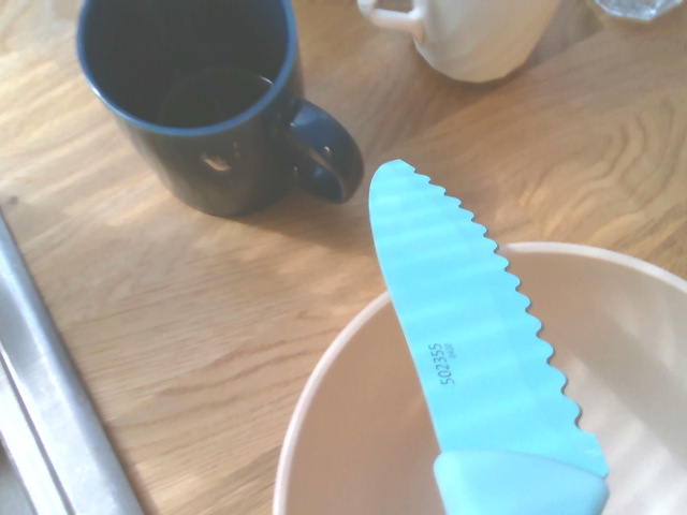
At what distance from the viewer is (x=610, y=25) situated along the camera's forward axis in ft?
1.198

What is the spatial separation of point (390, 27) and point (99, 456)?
0.242m

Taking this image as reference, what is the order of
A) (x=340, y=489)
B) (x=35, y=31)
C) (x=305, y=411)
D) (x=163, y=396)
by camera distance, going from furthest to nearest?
(x=35, y=31) → (x=163, y=396) → (x=340, y=489) → (x=305, y=411)

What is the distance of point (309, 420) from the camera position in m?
0.225

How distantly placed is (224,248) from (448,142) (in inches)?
5.08

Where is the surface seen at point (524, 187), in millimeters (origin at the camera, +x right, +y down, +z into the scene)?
(93, -34, 338)

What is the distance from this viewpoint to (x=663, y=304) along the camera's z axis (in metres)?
0.242

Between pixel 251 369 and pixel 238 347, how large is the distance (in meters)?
0.013

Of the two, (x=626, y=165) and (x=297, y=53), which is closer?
(x=297, y=53)

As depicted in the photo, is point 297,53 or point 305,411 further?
point 297,53

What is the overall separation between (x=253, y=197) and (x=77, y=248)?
9.2 centimetres

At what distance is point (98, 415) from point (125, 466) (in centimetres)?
2.6

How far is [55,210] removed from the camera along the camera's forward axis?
32.9 cm

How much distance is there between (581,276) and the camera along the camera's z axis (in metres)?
0.245

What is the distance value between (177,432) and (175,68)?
0.587 ft

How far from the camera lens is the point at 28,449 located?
0.972ft

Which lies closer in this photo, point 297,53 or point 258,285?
point 297,53

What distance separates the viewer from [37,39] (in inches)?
14.00

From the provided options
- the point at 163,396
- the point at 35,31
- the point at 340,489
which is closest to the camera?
the point at 340,489

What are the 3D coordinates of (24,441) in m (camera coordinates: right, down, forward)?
(-0.145, 0.086, 0.297)

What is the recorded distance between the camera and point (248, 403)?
12.08 inches

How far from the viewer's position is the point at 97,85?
25.5 cm

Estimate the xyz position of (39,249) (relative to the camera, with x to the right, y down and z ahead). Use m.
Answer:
(-0.150, -0.001, 0.323)
